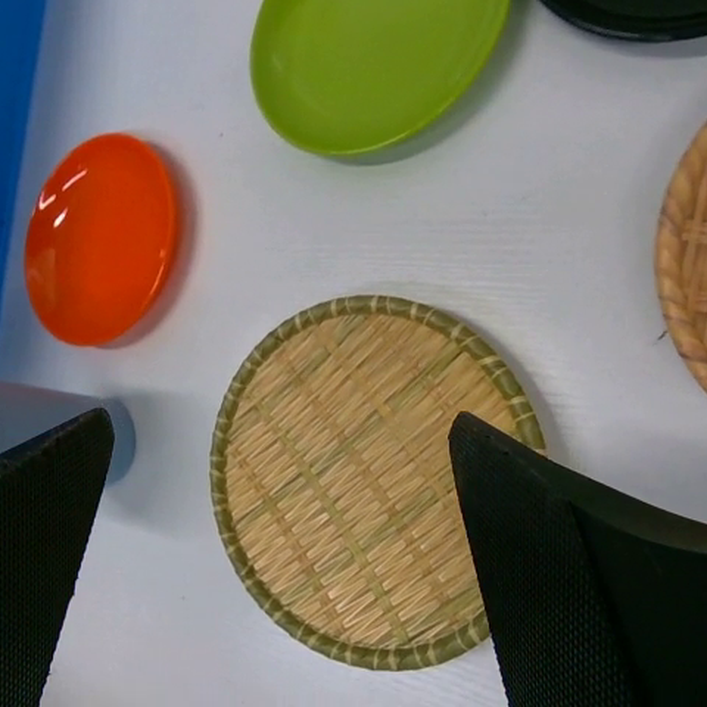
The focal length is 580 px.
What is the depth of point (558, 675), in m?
0.09
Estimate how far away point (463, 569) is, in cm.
25.9
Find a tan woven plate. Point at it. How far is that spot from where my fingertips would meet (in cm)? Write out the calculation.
Where the fingertips would meet: pixel (278, 423), depth ≈ 14.9 cm
Tan woven plate: pixel (370, 480), depth ≈ 29.1 cm
Ahead = object depth - fingertip depth = 29.1 - 14.9 = 14.2 cm
Right of the fingertips ≈ 4.0 cm
Down from the fingertips ≈ 4.7 cm
Straight-line distance = √(ahead² + right² + down²) = √(14.2² + 4.0² + 4.7²) = 15.5 cm
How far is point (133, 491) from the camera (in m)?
0.38
